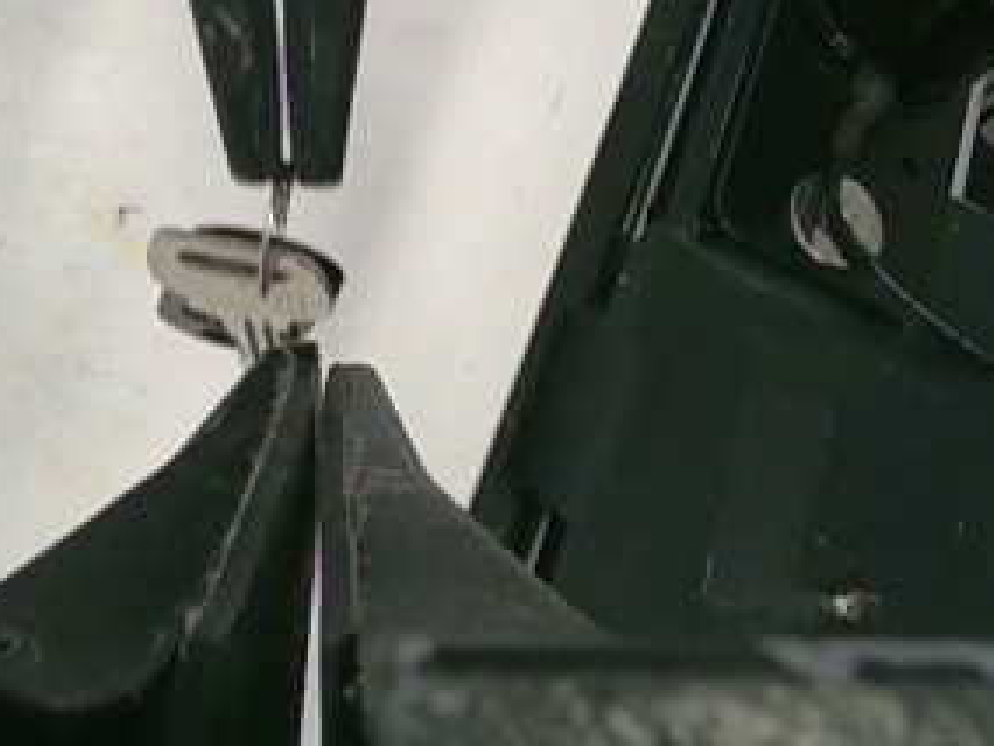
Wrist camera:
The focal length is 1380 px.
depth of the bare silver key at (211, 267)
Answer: 179 mm
